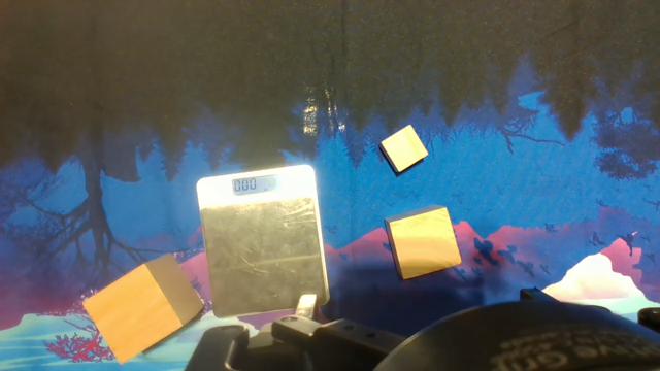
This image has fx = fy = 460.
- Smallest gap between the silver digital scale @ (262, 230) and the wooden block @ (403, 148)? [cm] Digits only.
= 6.3
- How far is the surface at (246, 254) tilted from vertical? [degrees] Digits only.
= 89
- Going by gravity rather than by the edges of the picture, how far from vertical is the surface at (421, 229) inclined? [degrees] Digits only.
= 87
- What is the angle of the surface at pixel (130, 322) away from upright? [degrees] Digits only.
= 89
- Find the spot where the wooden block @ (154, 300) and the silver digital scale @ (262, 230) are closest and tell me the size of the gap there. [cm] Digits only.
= 0.9
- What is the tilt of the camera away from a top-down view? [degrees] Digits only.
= 1
